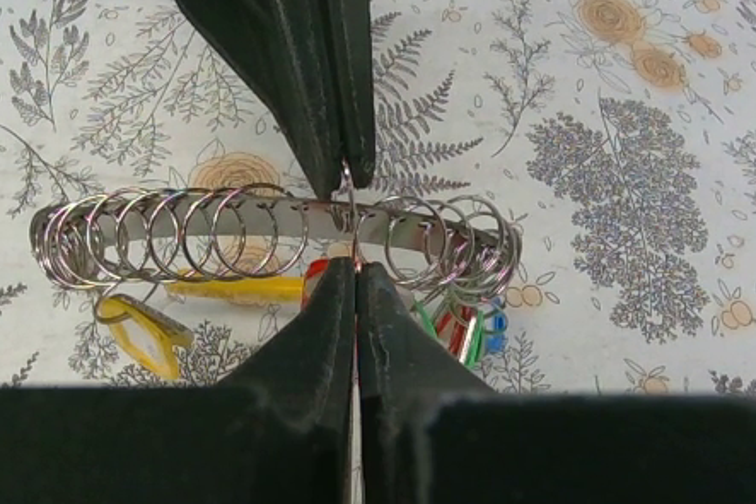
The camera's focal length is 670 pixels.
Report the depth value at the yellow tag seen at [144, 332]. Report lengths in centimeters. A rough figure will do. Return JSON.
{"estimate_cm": 25}
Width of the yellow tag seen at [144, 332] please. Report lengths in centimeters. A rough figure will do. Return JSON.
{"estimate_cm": 2}
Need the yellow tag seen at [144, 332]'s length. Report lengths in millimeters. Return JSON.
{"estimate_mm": 34}
